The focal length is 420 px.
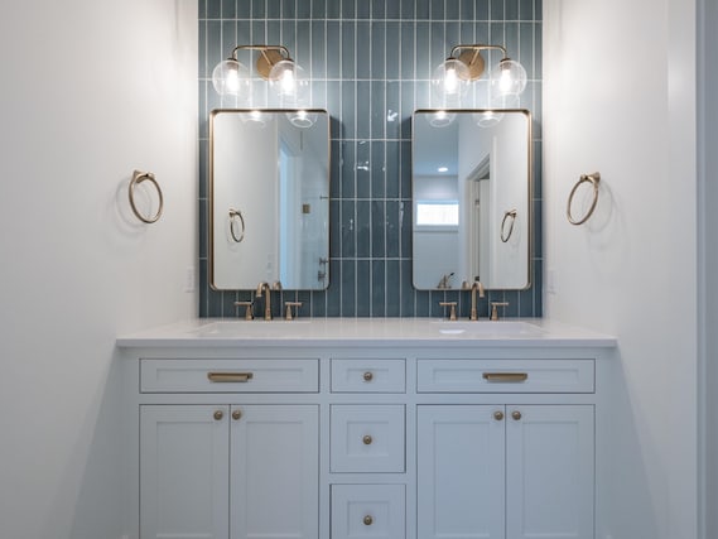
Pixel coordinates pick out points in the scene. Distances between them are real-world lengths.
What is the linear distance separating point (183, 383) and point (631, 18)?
76.2 inches

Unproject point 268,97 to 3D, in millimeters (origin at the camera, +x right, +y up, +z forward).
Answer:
(-452, 853, 2072)

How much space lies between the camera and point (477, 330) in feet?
6.30

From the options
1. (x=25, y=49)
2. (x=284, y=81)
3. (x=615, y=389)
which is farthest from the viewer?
(x=284, y=81)

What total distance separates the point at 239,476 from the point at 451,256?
1317mm

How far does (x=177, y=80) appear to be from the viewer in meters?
1.89

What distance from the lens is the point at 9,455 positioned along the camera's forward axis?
3.37 ft

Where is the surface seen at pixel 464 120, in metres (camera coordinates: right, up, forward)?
(0.52, 0.73, 2.03)

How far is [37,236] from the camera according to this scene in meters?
1.11

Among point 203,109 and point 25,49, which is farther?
point 203,109

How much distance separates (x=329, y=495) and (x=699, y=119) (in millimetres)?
1574

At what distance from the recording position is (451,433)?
1.45m

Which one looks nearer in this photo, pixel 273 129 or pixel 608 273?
pixel 608 273

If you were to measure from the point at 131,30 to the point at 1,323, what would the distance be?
1137mm

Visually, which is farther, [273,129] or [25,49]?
[273,129]

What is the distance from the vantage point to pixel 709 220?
1.08m

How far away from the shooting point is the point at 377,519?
1.46 m

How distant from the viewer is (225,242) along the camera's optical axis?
2.07 meters

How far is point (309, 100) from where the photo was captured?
207cm

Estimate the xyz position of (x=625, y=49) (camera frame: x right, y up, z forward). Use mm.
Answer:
(889, 733, 1394)

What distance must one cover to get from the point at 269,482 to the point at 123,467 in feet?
1.67

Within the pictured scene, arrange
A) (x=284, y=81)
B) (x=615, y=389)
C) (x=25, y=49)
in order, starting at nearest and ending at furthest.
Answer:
(x=25, y=49)
(x=615, y=389)
(x=284, y=81)

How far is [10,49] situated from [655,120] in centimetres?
175
